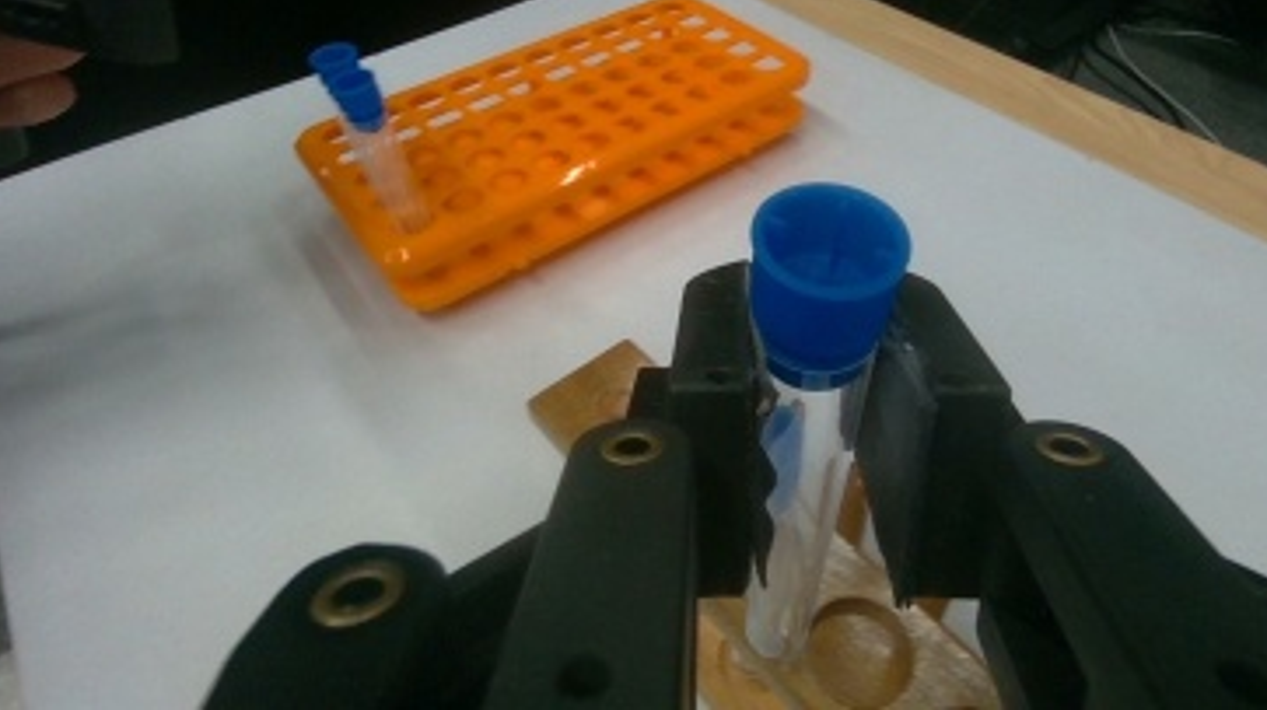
To reach the orange rack seen at column 554, row 138, the blue-capped tube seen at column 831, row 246 would have to move horizontally in the image, toward the left.
For the orange rack seen at column 554, row 138 versus the blue-capped tube in the camera frame, the vertical direction is up.
the depth move for the orange rack seen at column 554, row 138 to reach the blue-capped tube, relative to the camera, is closer
